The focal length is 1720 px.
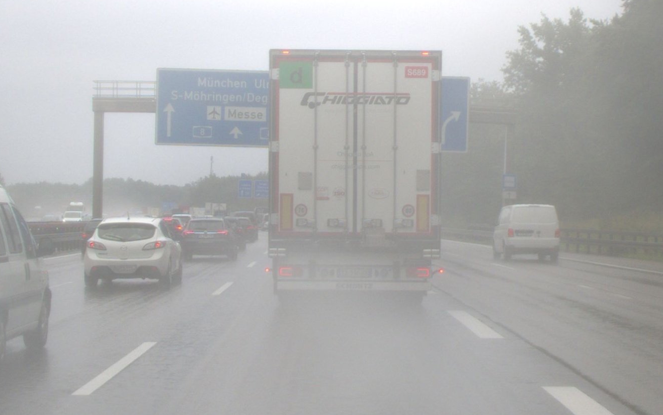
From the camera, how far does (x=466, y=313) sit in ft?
84.9

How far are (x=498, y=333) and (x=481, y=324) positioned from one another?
5.44 ft

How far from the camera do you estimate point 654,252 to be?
72921mm

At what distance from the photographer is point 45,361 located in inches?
612

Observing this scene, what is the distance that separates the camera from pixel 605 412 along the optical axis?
43.6ft

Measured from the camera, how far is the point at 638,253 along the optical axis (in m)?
76.0

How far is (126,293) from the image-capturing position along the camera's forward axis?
115 feet

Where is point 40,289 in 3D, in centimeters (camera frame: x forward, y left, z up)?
(1789, 301, -84)

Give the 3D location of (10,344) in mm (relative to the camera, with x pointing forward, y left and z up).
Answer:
(15557, 2889, -1225)

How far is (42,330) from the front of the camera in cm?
1824

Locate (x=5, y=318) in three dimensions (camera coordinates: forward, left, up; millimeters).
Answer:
(15671, 2955, -998)

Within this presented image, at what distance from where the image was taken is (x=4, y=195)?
16802 millimetres

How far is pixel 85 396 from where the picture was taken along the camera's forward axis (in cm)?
1420
